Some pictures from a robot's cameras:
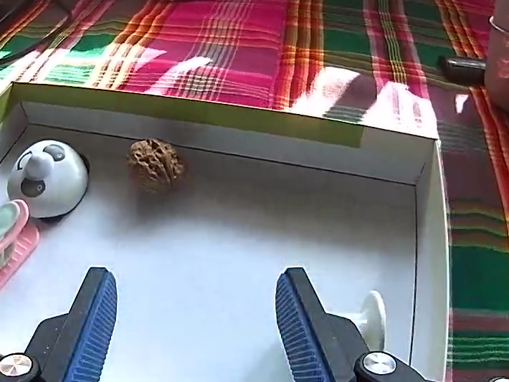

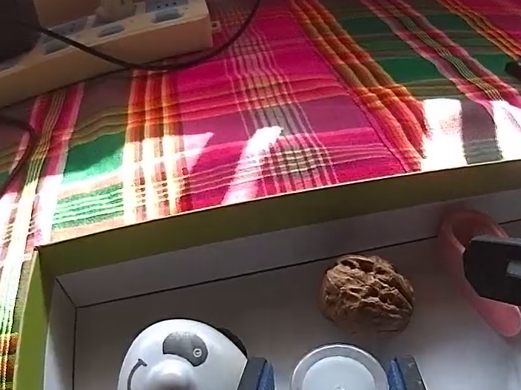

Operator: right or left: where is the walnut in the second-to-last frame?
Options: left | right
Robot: left
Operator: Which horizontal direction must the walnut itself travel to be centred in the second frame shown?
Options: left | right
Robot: left
